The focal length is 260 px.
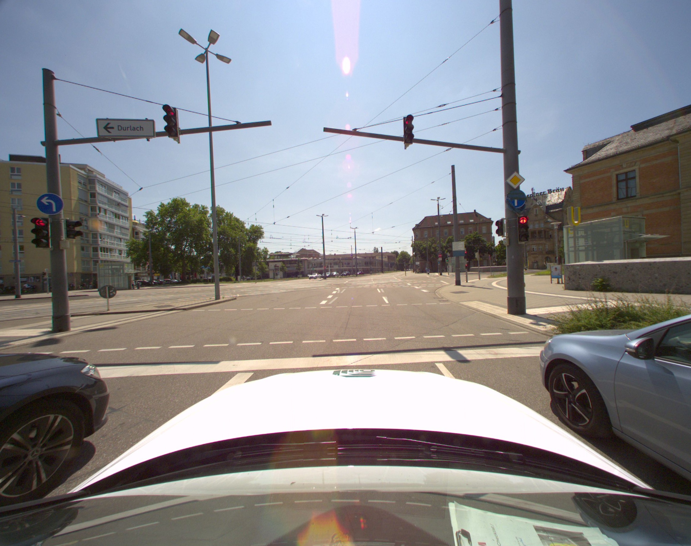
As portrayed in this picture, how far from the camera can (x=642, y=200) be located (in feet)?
73.7

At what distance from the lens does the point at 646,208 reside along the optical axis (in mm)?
22351

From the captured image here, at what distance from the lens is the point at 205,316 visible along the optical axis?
30.9 feet

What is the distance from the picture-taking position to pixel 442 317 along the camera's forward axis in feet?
27.8

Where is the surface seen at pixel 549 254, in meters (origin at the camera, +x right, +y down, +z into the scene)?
(61.02, -5.22, 79.08)

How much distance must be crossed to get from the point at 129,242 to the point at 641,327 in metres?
72.1

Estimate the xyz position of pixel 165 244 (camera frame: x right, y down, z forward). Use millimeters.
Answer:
(-40173, -5795, 56162)

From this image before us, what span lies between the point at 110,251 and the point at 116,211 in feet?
30.6

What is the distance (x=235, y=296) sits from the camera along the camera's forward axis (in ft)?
60.3

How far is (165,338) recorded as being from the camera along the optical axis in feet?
20.5

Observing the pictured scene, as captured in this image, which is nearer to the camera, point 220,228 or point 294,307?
point 294,307

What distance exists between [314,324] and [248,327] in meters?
1.87

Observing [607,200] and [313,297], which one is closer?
[313,297]

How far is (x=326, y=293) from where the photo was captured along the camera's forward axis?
1860cm

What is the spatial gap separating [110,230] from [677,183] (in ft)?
283

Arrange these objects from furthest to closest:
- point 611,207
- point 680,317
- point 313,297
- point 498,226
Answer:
point 611,207 → point 313,297 → point 498,226 → point 680,317

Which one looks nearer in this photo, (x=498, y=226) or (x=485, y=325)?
(x=485, y=325)

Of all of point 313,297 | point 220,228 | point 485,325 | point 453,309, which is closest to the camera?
point 485,325

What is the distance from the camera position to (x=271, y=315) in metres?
9.59

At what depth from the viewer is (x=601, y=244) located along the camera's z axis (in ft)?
59.8

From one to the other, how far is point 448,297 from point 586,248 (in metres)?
13.0

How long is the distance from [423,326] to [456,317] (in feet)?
7.04

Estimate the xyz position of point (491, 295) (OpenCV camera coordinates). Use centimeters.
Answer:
(740, 126, 1358)
